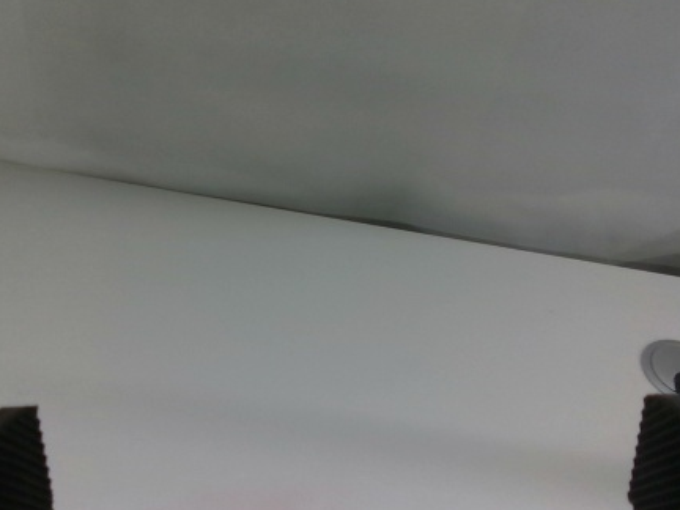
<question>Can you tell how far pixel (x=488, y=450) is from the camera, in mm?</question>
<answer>429 millimeters.</answer>
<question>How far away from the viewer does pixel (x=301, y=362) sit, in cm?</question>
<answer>46.6 centimeters.</answer>
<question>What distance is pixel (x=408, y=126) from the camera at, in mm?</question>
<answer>537 millimeters.</answer>
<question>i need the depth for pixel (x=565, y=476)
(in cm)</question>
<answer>42.3 centimeters.</answer>
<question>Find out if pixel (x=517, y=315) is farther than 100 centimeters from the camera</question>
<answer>No.</answer>
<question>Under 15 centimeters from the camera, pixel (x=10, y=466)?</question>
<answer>Yes.</answer>
